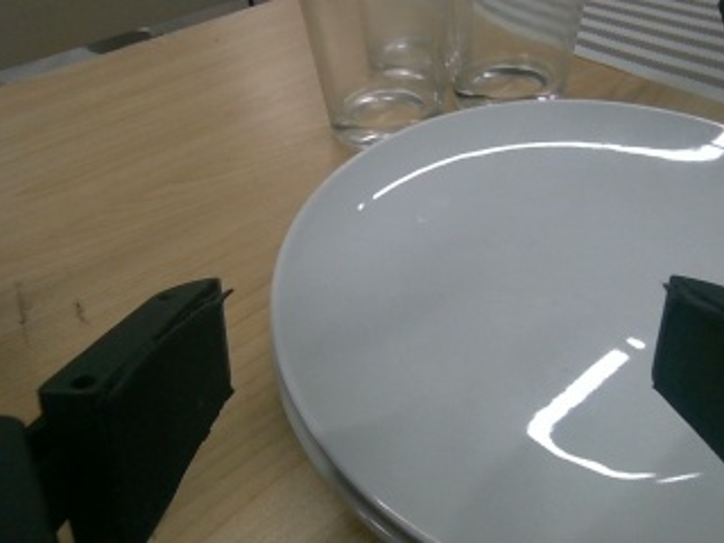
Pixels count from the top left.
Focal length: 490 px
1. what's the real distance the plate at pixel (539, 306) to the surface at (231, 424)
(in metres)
Roughly 0.112 m in a straight line.
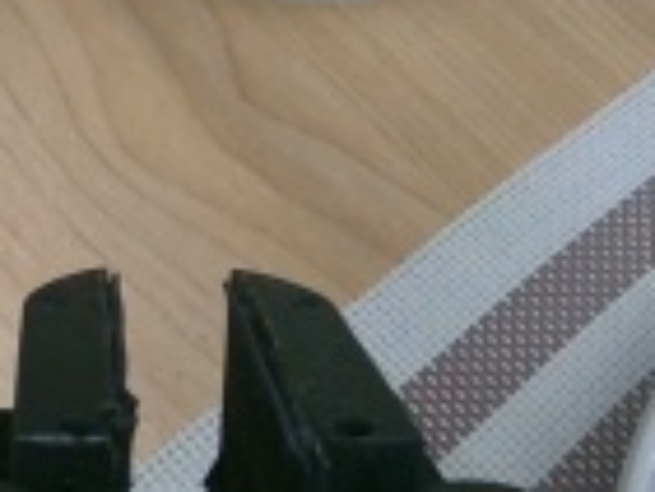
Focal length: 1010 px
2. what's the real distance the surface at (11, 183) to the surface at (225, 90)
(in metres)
Roughly 0.042 m in a straight line.
